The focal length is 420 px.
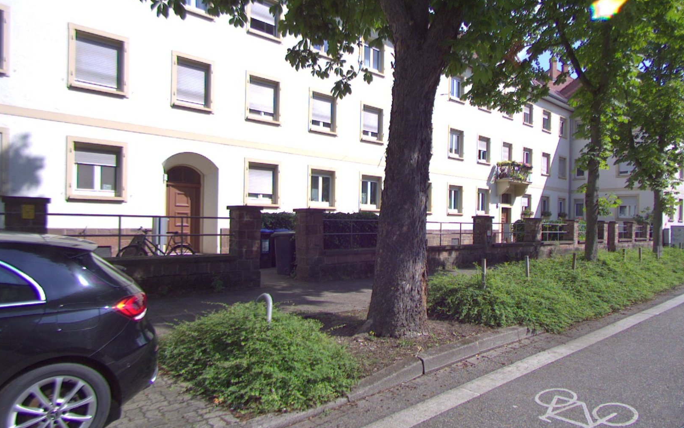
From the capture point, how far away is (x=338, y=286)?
8.83 meters

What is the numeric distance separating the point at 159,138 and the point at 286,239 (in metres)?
5.84

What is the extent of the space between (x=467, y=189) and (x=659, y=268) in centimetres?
1314

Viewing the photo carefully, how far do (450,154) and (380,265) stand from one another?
60.0ft

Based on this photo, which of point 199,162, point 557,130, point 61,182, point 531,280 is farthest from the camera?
point 557,130

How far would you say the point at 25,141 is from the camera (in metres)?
11.3

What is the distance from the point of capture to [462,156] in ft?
76.8

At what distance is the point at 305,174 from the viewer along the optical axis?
16.8 metres

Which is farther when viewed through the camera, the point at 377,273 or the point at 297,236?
the point at 297,236

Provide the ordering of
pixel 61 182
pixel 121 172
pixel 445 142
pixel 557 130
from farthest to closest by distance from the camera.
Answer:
pixel 557 130 > pixel 445 142 > pixel 121 172 > pixel 61 182

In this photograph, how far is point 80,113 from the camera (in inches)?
472

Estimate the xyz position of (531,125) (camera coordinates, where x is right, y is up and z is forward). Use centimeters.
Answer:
(1275, 573, 2823)

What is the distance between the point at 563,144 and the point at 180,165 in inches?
1102

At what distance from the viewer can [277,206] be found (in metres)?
16.0

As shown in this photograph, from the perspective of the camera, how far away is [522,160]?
2538 cm

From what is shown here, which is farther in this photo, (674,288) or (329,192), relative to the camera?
(329,192)

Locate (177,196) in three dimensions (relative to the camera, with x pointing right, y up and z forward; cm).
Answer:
(-557, 56, 1442)

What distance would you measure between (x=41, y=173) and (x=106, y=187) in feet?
5.22

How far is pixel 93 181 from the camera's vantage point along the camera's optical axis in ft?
40.5

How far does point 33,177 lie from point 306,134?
8.92 meters

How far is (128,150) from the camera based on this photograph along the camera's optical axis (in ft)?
41.8

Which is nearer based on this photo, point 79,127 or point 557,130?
point 79,127

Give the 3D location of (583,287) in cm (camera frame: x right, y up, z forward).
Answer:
(441, -129, 761)
